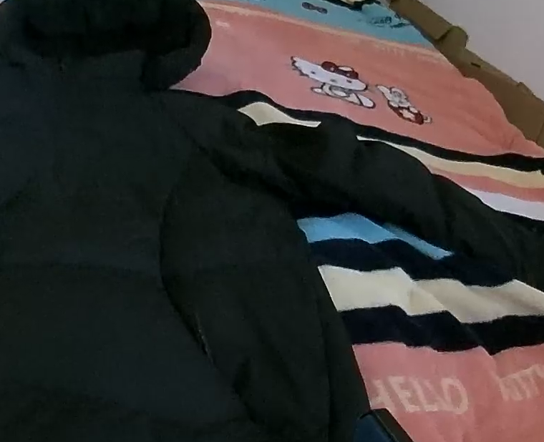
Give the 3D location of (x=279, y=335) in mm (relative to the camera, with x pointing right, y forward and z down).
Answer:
(6, 256, 67)

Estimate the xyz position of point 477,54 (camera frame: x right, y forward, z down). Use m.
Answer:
(0.584, 1.062, -0.461)

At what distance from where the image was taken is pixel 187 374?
0.214m

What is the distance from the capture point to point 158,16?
59.0cm

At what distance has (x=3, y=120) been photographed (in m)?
0.385

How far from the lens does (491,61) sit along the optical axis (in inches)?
39.68

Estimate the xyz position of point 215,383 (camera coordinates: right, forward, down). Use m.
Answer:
(-0.027, 0.214, 0.083)

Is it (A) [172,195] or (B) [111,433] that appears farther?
(A) [172,195]

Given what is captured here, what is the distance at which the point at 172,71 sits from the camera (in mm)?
557

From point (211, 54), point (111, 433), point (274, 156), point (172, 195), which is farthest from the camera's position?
point (211, 54)

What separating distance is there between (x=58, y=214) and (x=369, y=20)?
119.9 centimetres

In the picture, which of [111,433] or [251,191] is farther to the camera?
[251,191]

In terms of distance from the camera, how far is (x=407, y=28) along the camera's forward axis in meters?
1.195

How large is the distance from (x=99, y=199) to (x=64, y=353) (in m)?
0.163

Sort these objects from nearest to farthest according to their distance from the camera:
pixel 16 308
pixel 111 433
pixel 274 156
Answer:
pixel 111 433
pixel 16 308
pixel 274 156

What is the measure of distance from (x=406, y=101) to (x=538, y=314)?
541 millimetres

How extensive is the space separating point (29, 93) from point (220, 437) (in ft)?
1.413

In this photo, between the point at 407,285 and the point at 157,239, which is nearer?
the point at 157,239

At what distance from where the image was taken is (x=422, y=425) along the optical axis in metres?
0.252

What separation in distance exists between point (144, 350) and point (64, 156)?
0.764ft

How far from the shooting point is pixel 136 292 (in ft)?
0.840

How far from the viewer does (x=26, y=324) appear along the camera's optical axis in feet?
0.688

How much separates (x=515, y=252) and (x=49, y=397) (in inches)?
17.62
